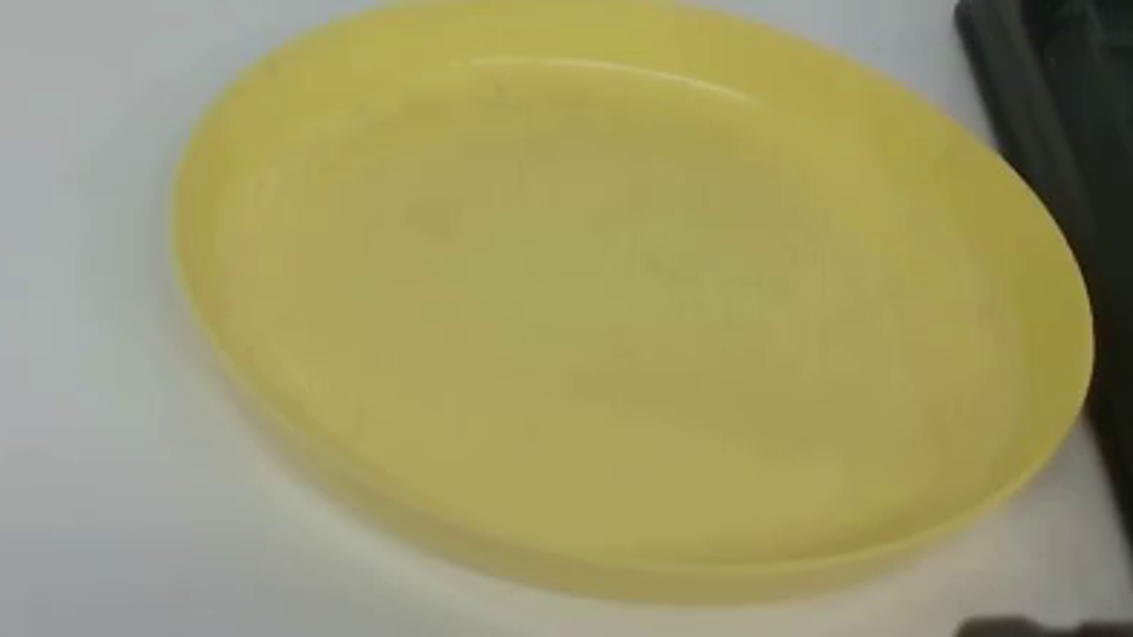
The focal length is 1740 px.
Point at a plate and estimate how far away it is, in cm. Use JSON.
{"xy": [629, 292], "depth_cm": 38.2}
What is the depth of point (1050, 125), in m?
0.42
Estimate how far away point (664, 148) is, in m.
0.42
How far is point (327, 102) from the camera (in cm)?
41.6
